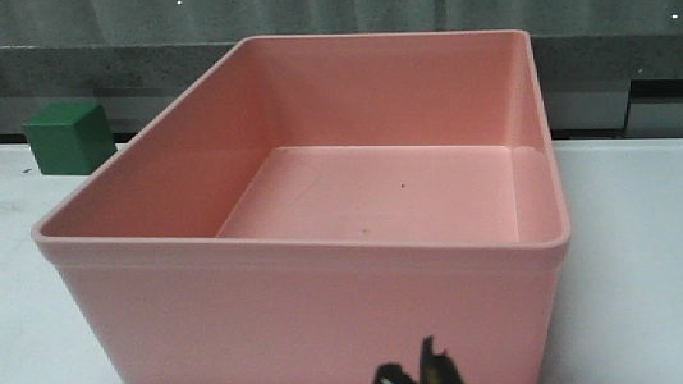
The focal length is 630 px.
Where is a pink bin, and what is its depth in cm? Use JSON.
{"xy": [345, 197], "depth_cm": 50.4}
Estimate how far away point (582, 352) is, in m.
0.351
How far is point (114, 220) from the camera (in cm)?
34.5
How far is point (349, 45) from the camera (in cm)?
53.1
